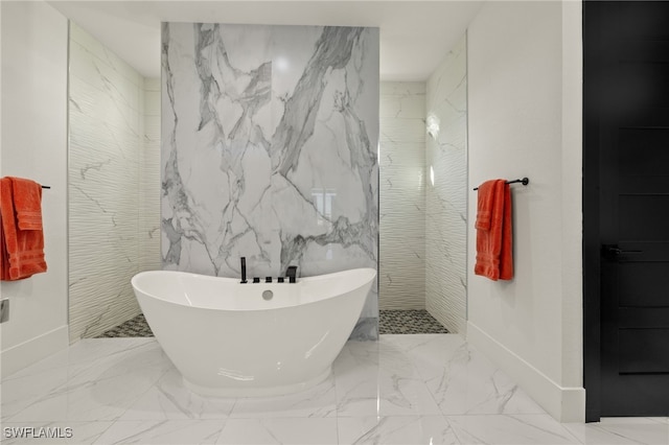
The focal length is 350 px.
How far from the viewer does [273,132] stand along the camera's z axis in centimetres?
280

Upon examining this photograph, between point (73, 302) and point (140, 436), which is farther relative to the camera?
point (73, 302)

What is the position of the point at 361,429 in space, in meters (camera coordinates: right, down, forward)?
(0.12, 0.96, 1.65)

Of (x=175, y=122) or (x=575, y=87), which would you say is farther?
(x=175, y=122)

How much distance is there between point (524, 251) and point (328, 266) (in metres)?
1.39

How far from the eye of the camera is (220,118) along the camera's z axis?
2.78 m

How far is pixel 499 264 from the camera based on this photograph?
2152 millimetres

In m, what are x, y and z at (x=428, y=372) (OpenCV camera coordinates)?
(0.60, 0.96, 2.27)

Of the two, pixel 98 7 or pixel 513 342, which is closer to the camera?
pixel 513 342

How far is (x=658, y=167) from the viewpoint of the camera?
173cm

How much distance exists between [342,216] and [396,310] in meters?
1.58

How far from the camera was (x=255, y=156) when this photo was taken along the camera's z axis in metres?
2.79

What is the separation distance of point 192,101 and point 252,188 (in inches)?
32.3

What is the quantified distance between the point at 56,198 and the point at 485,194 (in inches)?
119

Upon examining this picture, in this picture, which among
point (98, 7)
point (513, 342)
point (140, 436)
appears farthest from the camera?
point (98, 7)

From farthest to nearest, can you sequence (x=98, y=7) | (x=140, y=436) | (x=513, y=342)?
(x=98, y=7), (x=513, y=342), (x=140, y=436)

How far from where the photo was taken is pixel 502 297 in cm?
229

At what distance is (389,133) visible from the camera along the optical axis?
3.90 metres

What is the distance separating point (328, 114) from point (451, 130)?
1162mm

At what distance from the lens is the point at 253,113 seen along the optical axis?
2.79m

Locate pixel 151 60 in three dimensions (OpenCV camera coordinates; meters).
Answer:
(-1.77, -1.57, 3.41)

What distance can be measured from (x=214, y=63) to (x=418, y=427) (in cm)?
282

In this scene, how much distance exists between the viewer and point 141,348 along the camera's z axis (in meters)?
2.68
